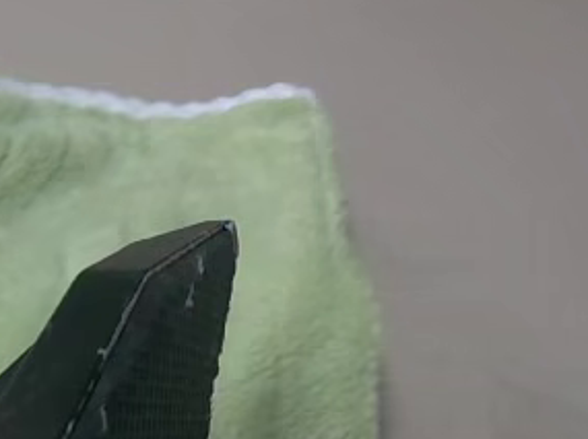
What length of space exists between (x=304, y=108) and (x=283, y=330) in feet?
0.353

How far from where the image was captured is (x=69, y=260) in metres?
0.192

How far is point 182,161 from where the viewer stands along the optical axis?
0.782 ft

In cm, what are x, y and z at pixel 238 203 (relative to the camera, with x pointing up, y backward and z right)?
(0.5, -21.9, -1.4)

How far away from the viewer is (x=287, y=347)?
18.4 cm

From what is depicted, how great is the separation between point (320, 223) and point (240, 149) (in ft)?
0.153

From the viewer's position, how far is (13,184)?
0.212 metres

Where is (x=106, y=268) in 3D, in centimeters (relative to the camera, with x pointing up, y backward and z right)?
(-0.5, -8.5, -1.8)

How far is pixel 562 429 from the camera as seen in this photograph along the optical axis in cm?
23.0

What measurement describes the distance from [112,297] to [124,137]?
17.8cm

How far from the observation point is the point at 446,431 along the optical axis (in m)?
0.227

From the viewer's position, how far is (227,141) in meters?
0.250

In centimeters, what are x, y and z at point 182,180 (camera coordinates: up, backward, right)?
(1.1, -22.9, -3.0)

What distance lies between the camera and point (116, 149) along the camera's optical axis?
0.799 feet

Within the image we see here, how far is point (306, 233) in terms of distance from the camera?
20.8 centimetres
